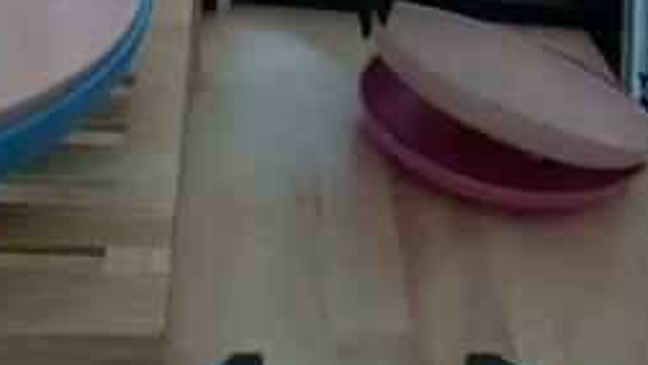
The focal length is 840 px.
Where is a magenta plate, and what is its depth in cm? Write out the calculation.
Position in the image: (464, 168)
Edge pixels: (360, 105), (598, 202)
Span in the image = √((598 − 360)² + (202 − 105)²) = 257 px
True span ≈ 16.0 cm
Distance from the camera = focal length × true span / span in the image = 840 × 16.0 / 257 = 52.3 cm
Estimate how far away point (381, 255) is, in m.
0.466
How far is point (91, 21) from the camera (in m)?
0.230
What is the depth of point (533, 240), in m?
0.492
